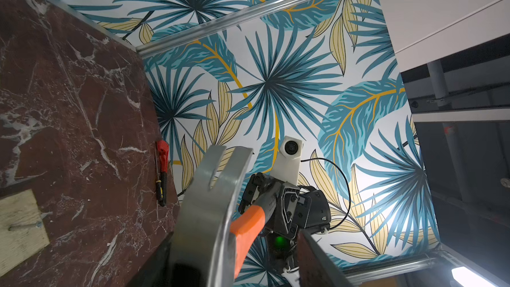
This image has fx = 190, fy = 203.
Q1. What movement along the gripper's own three axes takes its tips to the wooden block seen at <11, 247>? Measure in inches.
A1. Left by 10.9 in, down by 5.5 in, forward by 3.4 in.

